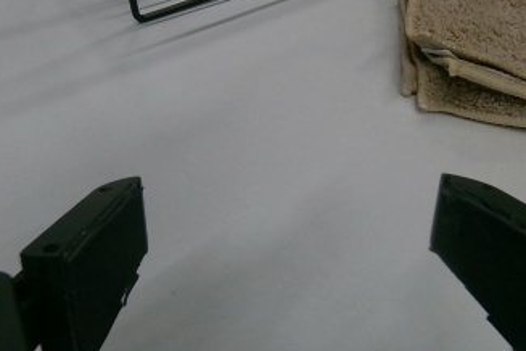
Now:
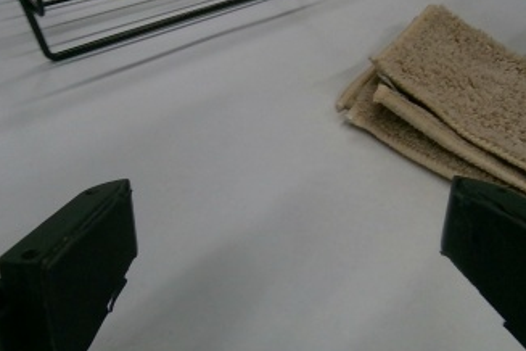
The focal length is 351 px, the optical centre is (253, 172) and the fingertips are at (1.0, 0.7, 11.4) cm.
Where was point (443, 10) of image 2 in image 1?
out of view
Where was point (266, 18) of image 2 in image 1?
out of view
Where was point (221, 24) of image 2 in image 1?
out of view
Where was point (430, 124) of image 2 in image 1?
[506, 81]
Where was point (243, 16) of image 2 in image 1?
out of view
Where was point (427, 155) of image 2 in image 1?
[509, 114]
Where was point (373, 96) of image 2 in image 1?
[447, 71]
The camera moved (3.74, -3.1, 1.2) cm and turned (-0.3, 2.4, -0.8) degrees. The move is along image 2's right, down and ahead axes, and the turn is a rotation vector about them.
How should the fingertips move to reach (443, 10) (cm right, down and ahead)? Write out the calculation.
In image 1: out of view, so can't triangulate
Depth by eye: about 24.7 cm
Right of the camera: about 13.5 cm
Down from the camera: about -11.6 cm
Offset = (right, down, depth) - fingertips = (13.5, -11.6, 24.7) - (1.0, 0.7, 11.4) = (12.5, -12.3, 13.3) cm
Between the fingers? no
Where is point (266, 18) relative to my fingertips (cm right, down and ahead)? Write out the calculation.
In image 1: out of view, so can't triangulate
Depth by eye: about 25.5 cm
Right of the camera = (x - centre x) * depth / focal length = (266 - 253) * 25.5 / 351 = 0.9 cm
Down from the camera = (y - centre y) * depth / focal length = (18 - 172) * 25.5 / 351 = -11.2 cm
Offset = (right, down, depth) - fingertips = (0.9, -11.2, 25.5) - (1.0, 0.7, 11.4) = (-0.1, -11.9, 14.1) cm
Between the fingers? no
